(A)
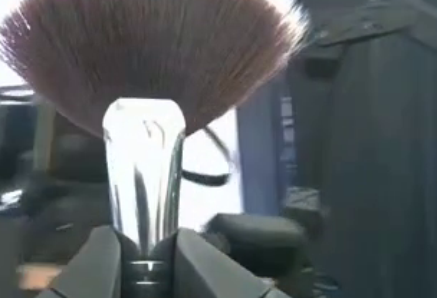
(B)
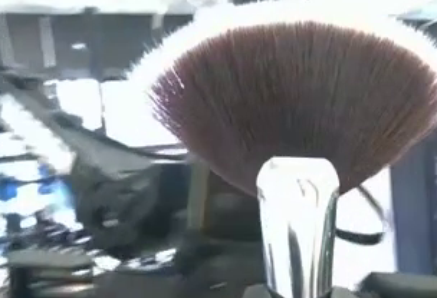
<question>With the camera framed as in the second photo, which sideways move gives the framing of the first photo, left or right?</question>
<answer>Right</answer>
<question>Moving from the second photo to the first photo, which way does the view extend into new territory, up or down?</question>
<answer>Down</answer>
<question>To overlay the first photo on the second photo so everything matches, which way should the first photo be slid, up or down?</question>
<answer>Down</answer>
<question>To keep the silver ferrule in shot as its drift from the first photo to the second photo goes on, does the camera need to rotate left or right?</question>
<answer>Right</answer>
